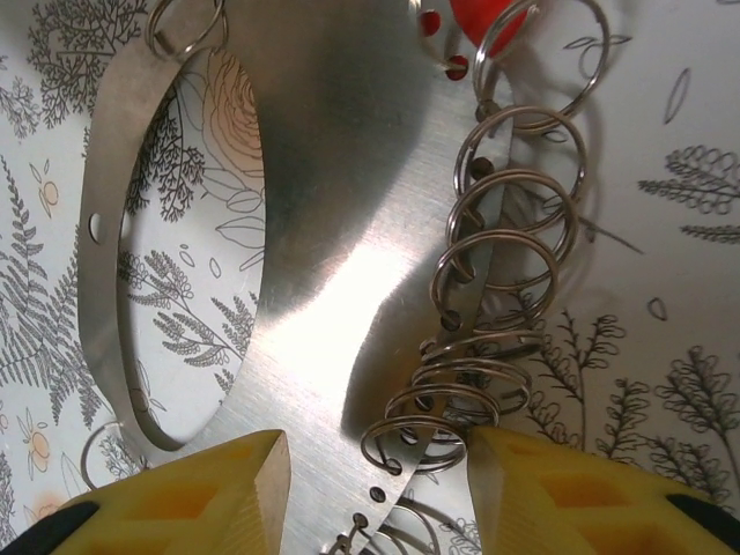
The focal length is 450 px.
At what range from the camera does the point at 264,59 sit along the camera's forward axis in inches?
4.10

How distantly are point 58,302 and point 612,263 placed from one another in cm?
16.9

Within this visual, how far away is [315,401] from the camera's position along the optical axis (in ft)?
0.372

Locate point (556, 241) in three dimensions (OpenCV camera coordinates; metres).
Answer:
(0.035, -0.007, 0.085)

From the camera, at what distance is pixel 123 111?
126 millimetres

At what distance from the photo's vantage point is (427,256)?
0.309 ft

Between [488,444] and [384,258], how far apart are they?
4.3cm

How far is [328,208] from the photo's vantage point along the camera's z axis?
10.3 cm

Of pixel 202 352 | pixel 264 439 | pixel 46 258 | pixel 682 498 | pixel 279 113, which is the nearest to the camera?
pixel 682 498

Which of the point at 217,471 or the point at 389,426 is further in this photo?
the point at 389,426

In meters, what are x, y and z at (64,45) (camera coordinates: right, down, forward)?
(-0.092, -0.069, 0.133)

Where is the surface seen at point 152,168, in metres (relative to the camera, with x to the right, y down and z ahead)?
(-0.062, -0.031, 0.126)

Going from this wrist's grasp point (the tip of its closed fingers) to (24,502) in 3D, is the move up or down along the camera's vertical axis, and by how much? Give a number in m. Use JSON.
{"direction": "down", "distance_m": 0.059}

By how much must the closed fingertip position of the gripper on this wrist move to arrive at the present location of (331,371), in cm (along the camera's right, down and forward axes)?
(-1.1, -1.3, 1.6)

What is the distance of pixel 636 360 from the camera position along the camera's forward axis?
0.272 ft

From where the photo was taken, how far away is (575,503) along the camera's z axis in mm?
72

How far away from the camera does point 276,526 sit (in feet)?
0.276

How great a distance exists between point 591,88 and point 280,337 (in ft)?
0.284

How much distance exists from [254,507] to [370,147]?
0.071 metres

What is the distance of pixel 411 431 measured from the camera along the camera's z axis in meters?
0.103

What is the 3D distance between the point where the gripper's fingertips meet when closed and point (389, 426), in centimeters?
1.0

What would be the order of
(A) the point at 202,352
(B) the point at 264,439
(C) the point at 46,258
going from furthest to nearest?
(C) the point at 46,258 > (A) the point at 202,352 > (B) the point at 264,439

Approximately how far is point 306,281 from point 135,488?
55mm

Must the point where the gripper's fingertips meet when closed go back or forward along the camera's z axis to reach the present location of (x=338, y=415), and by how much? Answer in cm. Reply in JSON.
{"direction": "forward", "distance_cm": 1.8}

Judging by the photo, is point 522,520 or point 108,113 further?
point 108,113

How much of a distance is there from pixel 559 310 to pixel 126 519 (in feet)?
0.258

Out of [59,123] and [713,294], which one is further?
[59,123]
